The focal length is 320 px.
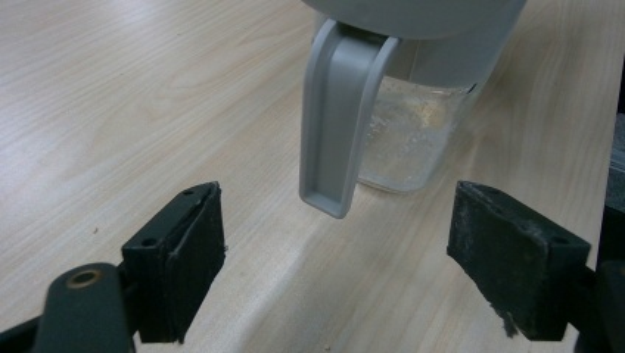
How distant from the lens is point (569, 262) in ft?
0.207

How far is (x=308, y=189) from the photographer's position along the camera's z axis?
0.130 metres

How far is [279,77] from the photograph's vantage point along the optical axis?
0.230 meters

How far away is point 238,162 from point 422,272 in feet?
0.362

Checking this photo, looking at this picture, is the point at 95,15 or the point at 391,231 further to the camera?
the point at 95,15

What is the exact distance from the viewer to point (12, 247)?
0.145 m

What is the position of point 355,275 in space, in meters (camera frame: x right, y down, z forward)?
(0.019, 0.044, 0.141)

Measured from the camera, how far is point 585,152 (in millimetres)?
190

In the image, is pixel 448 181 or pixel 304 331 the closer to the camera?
pixel 304 331

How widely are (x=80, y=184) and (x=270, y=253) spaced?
0.361 ft

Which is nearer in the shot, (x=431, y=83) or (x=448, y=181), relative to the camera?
(x=431, y=83)

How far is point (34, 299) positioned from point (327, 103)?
14.3cm

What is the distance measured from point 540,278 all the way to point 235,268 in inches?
4.45

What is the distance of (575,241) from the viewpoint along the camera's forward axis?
6.3 centimetres

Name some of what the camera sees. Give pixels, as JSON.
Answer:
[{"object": "clear jar", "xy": [409, 138]}]

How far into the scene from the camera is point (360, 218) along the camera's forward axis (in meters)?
0.158

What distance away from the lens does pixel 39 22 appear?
10.66 inches

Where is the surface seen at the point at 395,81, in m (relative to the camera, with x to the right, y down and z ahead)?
(0.031, -0.035, 0.118)
